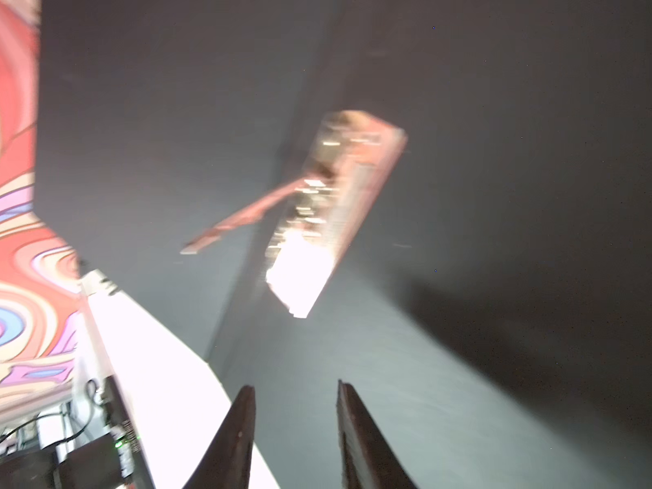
further back: point (x=425, y=393) or point (x=46, y=134): Point (x=46, y=134).
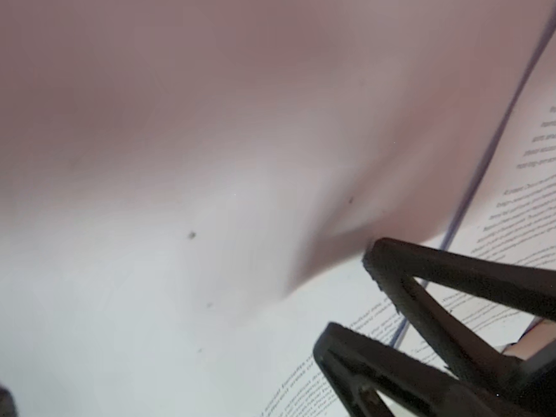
further back: point (x=247, y=56) or point (x=398, y=197): Point (x=398, y=197).
